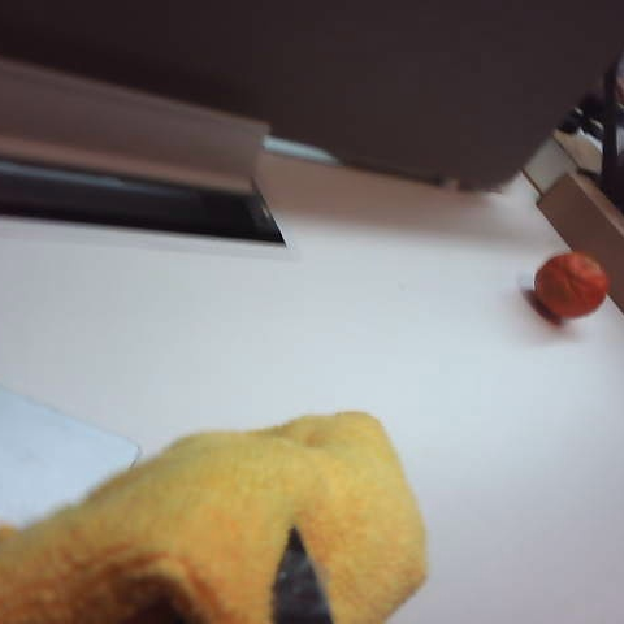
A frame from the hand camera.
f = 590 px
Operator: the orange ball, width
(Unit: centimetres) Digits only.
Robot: 7.3
